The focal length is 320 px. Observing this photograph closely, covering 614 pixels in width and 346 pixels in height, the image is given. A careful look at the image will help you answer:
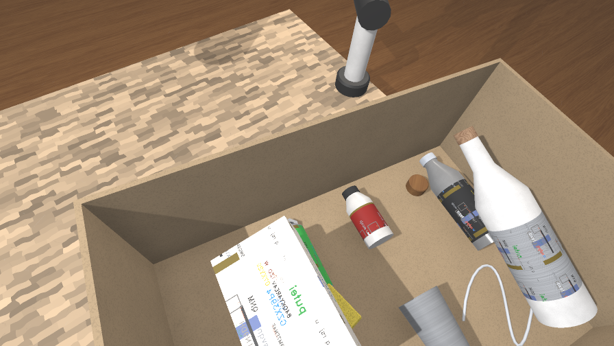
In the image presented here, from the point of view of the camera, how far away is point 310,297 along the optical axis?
0.328 meters

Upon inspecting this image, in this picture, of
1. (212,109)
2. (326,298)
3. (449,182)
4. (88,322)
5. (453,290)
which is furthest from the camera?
(212,109)

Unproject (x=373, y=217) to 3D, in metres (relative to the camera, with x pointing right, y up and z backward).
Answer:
(0.108, -0.074, -0.522)

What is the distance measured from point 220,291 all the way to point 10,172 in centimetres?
44.4

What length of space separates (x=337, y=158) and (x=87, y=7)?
2.528 m

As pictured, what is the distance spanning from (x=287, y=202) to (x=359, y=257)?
0.152m

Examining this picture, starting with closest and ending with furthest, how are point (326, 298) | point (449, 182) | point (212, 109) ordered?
point (326, 298) → point (449, 182) → point (212, 109)

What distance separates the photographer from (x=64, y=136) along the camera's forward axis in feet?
2.028

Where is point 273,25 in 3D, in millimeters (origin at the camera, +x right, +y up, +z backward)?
(-89, 395, -852)

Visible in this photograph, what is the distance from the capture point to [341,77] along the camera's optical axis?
71.5cm

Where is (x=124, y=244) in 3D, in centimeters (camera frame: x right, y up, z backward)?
(-23.0, -9.0, -40.2)

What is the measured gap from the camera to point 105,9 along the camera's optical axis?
217.5 cm

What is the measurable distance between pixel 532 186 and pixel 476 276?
0.565 ft

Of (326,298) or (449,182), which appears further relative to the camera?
(449,182)

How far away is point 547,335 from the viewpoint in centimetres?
49.3

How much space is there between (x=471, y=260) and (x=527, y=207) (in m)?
0.149

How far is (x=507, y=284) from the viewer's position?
53.0 centimetres

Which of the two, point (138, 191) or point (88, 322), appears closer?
point (138, 191)

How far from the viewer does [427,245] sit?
0.555m

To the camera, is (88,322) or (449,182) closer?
(88,322)

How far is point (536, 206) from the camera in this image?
446 mm

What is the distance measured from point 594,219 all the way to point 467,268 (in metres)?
0.188

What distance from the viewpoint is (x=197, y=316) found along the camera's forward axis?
470mm
